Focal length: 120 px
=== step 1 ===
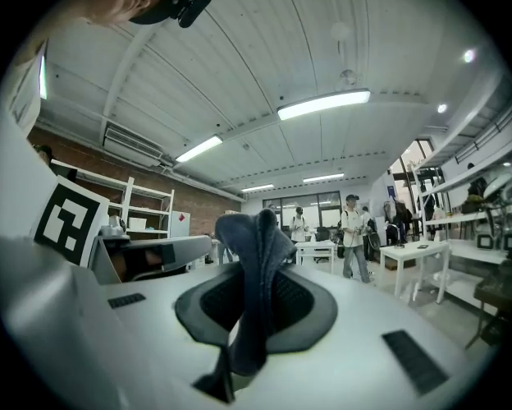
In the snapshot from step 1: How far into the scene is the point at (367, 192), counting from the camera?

Approximately 3.76m

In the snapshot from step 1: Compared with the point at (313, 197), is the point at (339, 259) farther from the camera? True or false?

False

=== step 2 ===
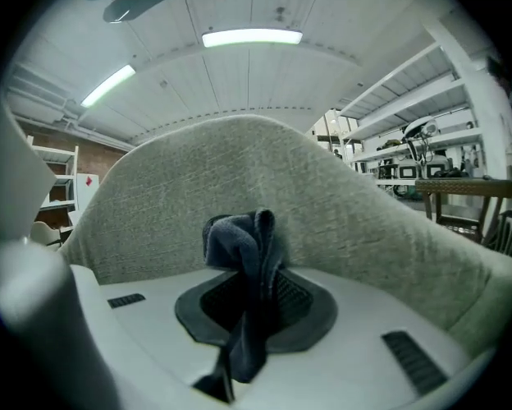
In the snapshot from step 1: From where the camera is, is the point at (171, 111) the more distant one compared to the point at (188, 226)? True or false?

False

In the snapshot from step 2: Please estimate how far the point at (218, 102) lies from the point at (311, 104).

Approximately 2.49m

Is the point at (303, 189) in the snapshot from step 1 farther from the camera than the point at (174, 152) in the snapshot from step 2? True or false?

True

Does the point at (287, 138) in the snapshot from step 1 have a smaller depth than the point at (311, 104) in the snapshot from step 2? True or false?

True

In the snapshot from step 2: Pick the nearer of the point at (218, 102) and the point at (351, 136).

The point at (351, 136)

